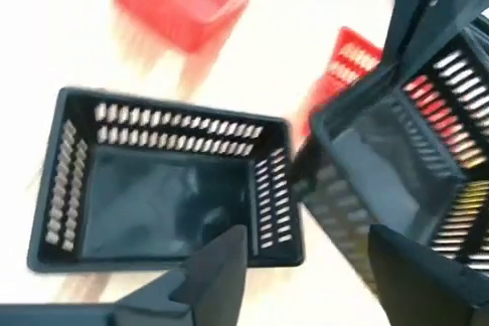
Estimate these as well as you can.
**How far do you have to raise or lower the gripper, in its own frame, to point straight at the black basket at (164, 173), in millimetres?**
down: 26

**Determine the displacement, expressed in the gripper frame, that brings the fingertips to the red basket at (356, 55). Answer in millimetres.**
right: 73 / up: 61 / forward: 267

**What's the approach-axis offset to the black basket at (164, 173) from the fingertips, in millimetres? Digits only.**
143

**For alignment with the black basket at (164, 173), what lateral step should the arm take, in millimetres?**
left: 96

